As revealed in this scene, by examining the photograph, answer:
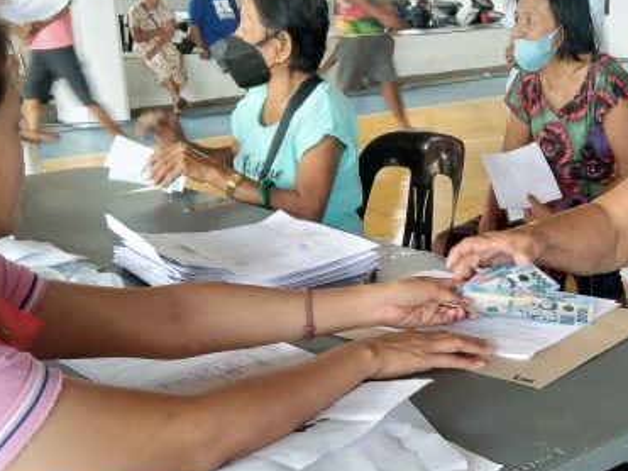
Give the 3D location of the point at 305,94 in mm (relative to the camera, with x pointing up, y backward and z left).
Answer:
(375, -2725, 22)

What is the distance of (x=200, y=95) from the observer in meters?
9.92

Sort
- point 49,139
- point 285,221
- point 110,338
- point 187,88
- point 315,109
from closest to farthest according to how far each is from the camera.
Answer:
point 110,338
point 285,221
point 315,109
point 49,139
point 187,88

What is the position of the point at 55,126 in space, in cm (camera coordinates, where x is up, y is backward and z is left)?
(88, -848, 207)

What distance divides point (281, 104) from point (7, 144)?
1.82m

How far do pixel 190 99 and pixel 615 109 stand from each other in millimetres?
7235

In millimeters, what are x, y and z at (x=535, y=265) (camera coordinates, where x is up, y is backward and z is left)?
(-54, -1825, -401)

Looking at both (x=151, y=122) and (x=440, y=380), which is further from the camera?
(x=151, y=122)

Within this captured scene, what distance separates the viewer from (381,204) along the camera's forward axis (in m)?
5.66

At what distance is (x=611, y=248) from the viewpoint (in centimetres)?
190

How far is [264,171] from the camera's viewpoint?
2.76m

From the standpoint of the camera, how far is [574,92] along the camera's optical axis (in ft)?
10.1

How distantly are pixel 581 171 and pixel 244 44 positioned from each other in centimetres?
108

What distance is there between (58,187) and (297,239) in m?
0.94

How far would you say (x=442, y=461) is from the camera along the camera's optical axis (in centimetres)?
105

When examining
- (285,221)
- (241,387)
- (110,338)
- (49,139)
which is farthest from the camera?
(49,139)

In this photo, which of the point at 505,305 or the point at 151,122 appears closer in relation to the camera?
the point at 505,305

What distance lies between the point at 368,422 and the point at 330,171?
156cm

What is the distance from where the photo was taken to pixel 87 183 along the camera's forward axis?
2.65m

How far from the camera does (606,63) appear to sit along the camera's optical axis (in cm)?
306

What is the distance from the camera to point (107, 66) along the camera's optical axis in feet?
30.1

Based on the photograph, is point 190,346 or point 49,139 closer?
point 190,346

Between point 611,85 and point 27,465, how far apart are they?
7.98ft
